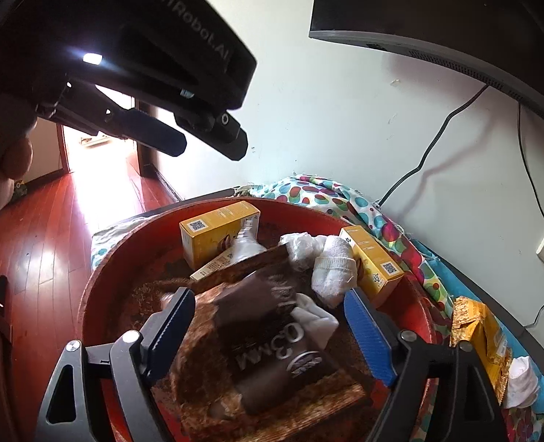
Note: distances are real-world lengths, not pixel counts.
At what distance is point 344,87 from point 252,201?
0.31 m

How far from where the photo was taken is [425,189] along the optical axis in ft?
1.07

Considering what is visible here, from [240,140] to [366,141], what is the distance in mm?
360

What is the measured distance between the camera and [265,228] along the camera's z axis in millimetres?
312

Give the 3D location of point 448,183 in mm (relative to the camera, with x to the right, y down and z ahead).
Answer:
(297, -66, 289)

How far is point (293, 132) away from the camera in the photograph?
0.52 metres

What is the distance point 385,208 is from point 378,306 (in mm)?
240

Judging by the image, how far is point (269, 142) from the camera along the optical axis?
0.59 metres

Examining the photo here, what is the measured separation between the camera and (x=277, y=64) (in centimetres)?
48.6

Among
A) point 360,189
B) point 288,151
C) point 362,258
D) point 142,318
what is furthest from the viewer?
point 288,151

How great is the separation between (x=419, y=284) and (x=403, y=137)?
0.25 meters

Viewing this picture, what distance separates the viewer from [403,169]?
1.148 ft

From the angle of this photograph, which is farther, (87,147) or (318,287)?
(87,147)

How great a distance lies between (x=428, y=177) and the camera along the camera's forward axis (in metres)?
0.32

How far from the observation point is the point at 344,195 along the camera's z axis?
36.0cm

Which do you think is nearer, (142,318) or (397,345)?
(397,345)

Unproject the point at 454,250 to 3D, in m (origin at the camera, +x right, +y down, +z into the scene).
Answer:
(0.325, 0.049, 0.300)

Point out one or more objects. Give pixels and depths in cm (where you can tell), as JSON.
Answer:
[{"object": "red round basin", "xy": [117, 260], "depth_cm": 18.5}, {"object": "torn yellow packet", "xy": [486, 329]}, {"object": "brown snack packet", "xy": [271, 332]}]
